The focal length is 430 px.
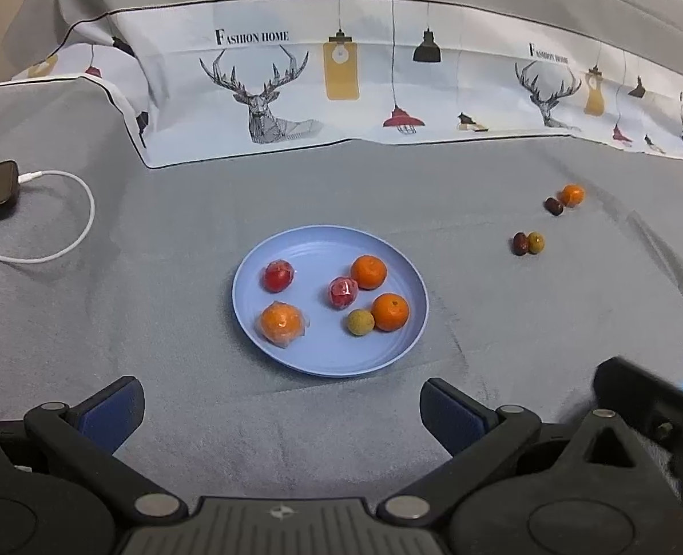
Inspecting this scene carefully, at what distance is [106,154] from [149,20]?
29.6cm

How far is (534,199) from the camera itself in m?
0.625

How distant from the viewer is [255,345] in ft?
1.216

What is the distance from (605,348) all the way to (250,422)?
1.345 ft

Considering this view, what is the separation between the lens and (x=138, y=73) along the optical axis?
1.851ft

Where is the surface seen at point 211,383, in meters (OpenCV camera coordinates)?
(-0.117, 0.097, 0.366)

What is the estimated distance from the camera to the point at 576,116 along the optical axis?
830 millimetres

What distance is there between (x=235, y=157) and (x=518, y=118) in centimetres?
57.9

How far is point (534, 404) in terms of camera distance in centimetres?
38.2

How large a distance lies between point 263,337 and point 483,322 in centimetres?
23.6

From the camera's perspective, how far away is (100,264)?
15.07 inches

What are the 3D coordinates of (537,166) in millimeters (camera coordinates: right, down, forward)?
(356, -195, 688)

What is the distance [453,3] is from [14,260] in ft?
2.618

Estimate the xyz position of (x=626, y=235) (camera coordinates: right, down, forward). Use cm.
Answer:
(47.4, -6.7, 58.5)

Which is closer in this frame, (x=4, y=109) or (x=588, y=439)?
(x=588, y=439)

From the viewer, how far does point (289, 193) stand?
56.9 centimetres

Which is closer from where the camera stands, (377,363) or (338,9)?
(377,363)

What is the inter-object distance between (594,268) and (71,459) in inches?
24.63

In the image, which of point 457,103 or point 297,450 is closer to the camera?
point 297,450

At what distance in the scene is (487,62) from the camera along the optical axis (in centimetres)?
73.8

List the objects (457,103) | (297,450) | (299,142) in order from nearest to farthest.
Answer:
(297,450)
(299,142)
(457,103)

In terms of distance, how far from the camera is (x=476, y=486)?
0.222ft

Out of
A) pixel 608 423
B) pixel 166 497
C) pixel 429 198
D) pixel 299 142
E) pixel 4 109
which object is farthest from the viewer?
pixel 299 142
